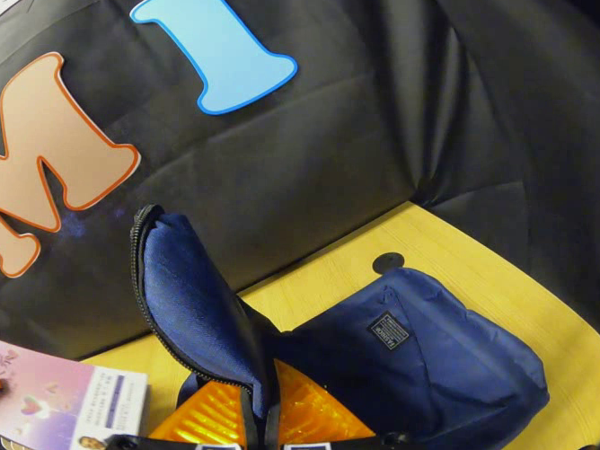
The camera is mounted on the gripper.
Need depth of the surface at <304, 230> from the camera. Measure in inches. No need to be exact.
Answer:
20 in.
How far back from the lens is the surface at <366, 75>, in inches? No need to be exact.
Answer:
16 in.
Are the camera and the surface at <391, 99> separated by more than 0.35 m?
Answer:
Yes.
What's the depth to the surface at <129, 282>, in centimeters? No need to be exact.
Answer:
45 cm.
